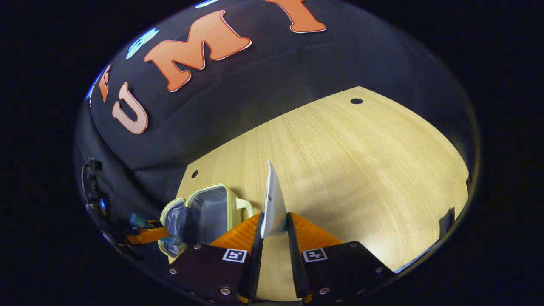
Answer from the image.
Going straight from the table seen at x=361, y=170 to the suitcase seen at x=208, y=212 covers 464 mm.
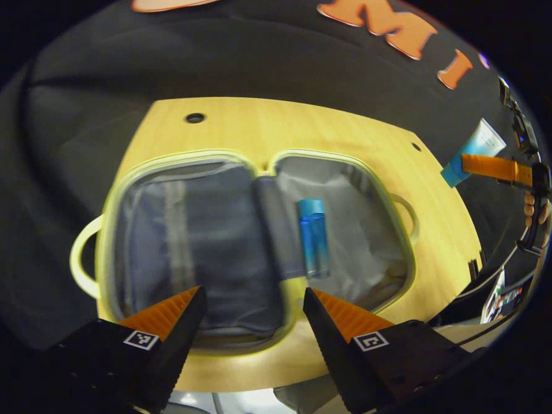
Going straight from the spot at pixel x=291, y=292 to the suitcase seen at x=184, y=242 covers 165 mm.
